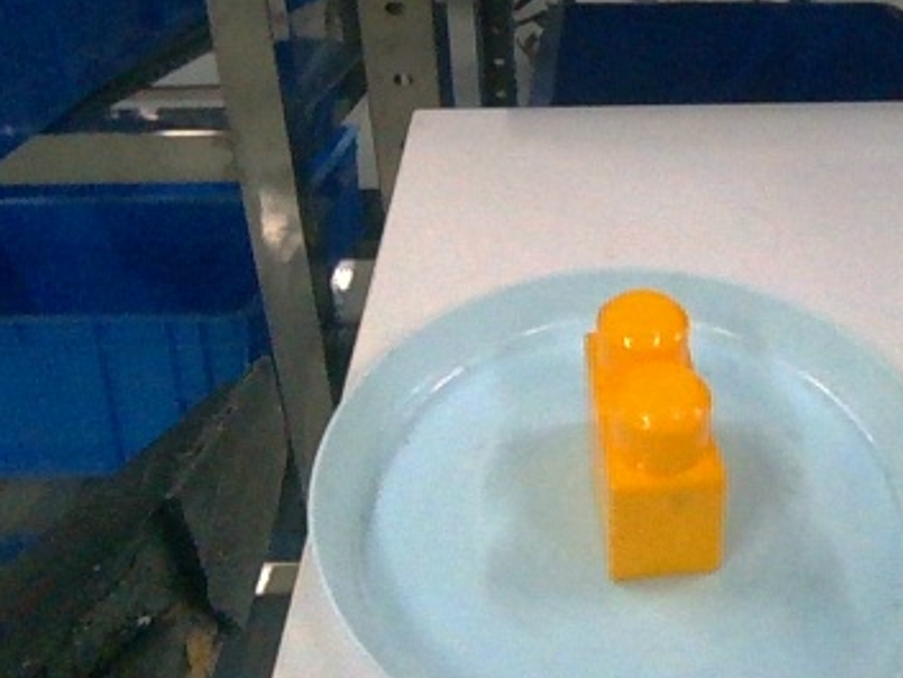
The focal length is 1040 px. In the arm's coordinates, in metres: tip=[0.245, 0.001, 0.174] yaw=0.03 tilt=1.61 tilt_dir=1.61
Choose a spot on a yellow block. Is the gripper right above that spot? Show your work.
Yellow block: at (653, 443)
Going straight down, the gripper lands: below the image
Gap right in the image ≈ 0.005 m
Gap up in the image ≈ 0.117 m
Image right, in the arm's axes = (cos(yaw), sin(yaw)) = (cos(0.03), sin(0.03)) = (1.000, 0.030)
Image up, in the arm's axes = (-sin(yaw), cos(yaw)) = (-0.030, 1.000)
Move = gap right × image right + gap up × image up = 0.005 × (1.000, 0.030) + 0.117 × (-0.030, 1.000) = (0.001, 0.117) m
Target = tip + move = (0.245, 0.001) + (0.001, 0.117) = (0.246, 0.118) m
Distance to move = √(0.001² + 0.117²) = 0.117 m
Lined up (within 0.02 m)? 0.117 ≥ 0.02, so no
